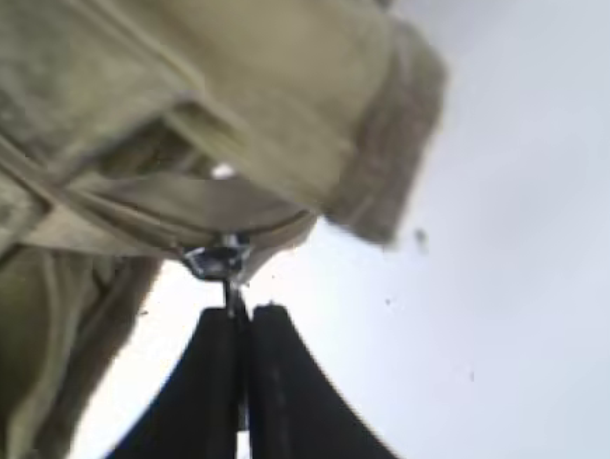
> Along the viewing direction, how far away is the surface at x=351, y=357?
About 29.8 cm
> I want to know how far the surface at x=543, y=54 is from the camera.
About 26.7 cm
> I want to know how far the surface at x=551, y=14 is from the camera.
About 26.4 cm
> How much farther from the camera is the surface at x=473, y=244 than the surface at x=143, y=427?
About 20.4 cm
> How far does the surface at x=178, y=416 lie from the point of view of this shot?
About 8.3 cm
